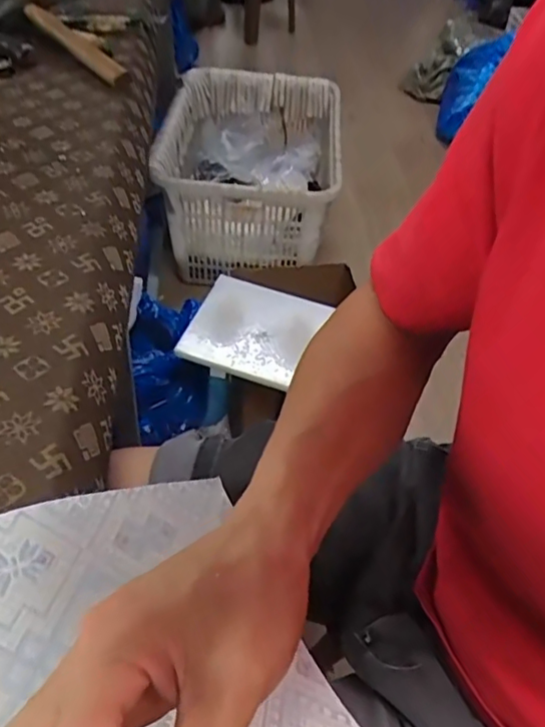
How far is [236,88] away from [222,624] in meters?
1.839

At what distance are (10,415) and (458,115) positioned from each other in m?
2.213

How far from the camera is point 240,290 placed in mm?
1022

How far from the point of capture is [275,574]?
9.07 inches

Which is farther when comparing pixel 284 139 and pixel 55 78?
pixel 284 139

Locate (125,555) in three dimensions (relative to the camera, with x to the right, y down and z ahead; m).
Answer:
(-0.084, 0.110, 0.329)

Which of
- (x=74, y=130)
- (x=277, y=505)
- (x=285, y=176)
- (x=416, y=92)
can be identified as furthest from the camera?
(x=416, y=92)

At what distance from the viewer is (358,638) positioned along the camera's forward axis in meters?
0.420

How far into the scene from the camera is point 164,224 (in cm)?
154.7

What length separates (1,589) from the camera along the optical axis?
0.292 m

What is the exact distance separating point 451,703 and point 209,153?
1.748 meters

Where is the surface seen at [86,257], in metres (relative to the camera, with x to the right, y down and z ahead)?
(-0.151, -0.086, 0.468)

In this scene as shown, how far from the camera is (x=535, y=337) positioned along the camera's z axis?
0.269 metres

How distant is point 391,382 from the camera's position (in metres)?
0.367

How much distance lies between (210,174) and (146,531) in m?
1.599

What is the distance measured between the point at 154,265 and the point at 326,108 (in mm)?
716

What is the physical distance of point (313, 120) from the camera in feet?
5.839

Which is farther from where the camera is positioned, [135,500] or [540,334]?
[135,500]

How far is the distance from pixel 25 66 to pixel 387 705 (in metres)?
0.780

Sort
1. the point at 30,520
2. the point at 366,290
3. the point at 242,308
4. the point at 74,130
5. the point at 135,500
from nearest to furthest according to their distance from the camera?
the point at 30,520 → the point at 135,500 → the point at 366,290 → the point at 74,130 → the point at 242,308

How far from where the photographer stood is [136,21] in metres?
0.843

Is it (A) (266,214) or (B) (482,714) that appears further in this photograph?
(A) (266,214)

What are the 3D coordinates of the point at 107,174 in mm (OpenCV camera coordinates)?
(-164, -188, 574)
